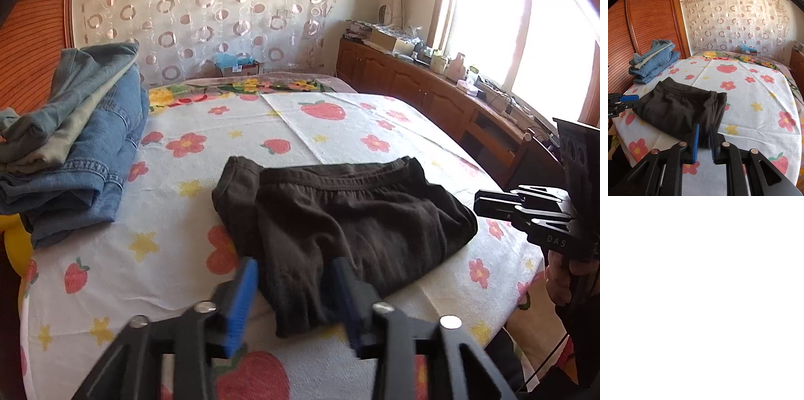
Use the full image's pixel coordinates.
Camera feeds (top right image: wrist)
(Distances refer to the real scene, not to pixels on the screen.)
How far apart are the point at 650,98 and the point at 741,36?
6.685ft

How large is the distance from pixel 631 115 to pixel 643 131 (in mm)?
99

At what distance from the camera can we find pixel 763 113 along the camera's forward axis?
18.2cm

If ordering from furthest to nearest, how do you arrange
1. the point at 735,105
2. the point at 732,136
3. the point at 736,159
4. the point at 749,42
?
the point at 749,42
the point at 735,105
the point at 732,136
the point at 736,159

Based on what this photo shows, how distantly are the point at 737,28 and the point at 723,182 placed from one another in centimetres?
214.8

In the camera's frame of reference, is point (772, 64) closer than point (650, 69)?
No

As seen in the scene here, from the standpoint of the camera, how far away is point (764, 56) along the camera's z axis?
155.1cm

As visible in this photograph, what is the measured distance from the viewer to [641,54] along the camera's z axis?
71.4cm

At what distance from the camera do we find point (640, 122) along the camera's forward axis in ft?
0.66

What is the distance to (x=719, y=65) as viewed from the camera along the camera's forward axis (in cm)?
38.2

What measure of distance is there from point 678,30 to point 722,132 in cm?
146.3

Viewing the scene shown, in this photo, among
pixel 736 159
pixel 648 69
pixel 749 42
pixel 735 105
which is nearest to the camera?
pixel 736 159

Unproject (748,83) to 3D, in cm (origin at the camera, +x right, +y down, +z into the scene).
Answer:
(13.2, -4.7, 26.8)

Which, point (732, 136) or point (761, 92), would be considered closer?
point (732, 136)

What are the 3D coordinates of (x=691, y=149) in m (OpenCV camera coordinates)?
(-0.012, 0.043, 0.070)

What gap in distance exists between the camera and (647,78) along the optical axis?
1.157 feet

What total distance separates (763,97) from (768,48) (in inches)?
75.40

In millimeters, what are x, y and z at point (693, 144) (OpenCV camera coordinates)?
(-11, 41, 75)

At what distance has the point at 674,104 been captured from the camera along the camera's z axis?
199 mm

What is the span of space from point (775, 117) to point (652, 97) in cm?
30.8

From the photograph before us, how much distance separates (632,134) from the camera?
6.80 inches

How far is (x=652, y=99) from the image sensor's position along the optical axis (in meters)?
0.21

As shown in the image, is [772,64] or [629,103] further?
[772,64]
